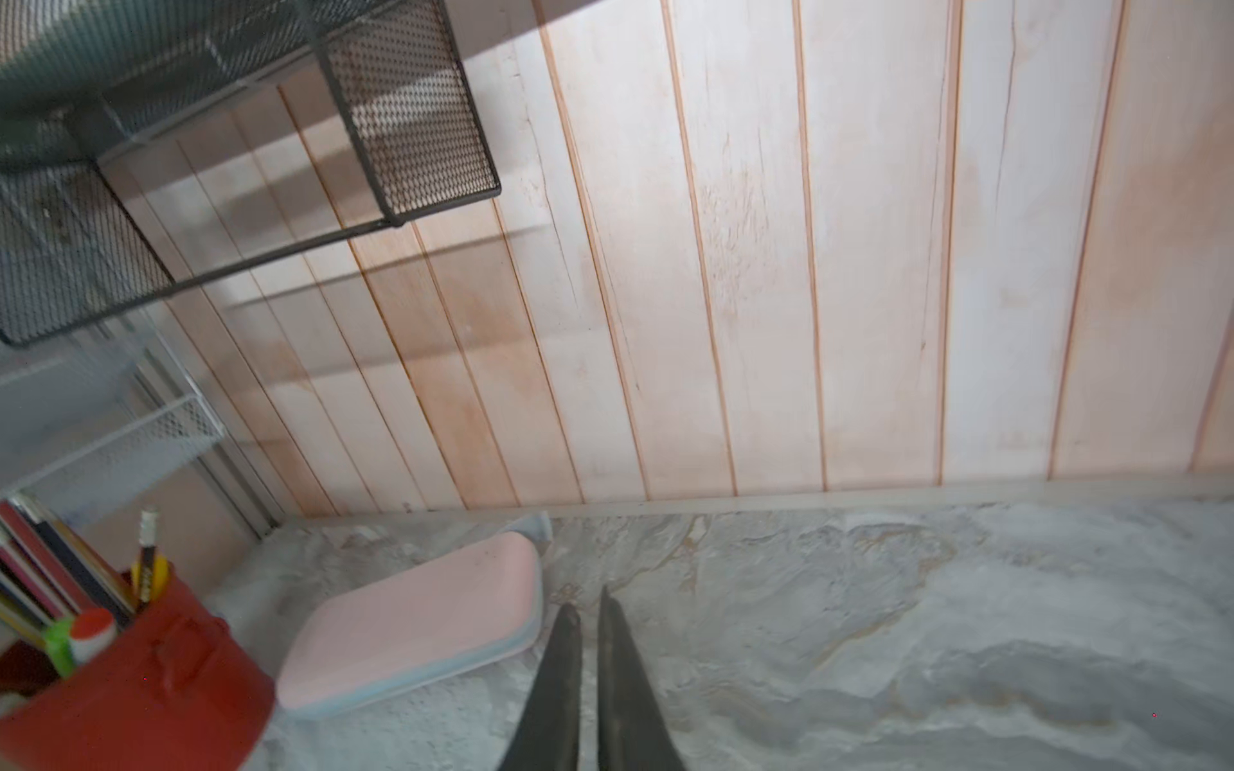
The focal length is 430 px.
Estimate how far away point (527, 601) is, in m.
0.279
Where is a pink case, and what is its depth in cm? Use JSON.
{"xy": [447, 617], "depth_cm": 27.8}
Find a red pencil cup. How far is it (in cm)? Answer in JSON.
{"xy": [169, 702], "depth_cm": 24.5}
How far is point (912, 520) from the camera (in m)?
0.285
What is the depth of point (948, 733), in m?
0.193
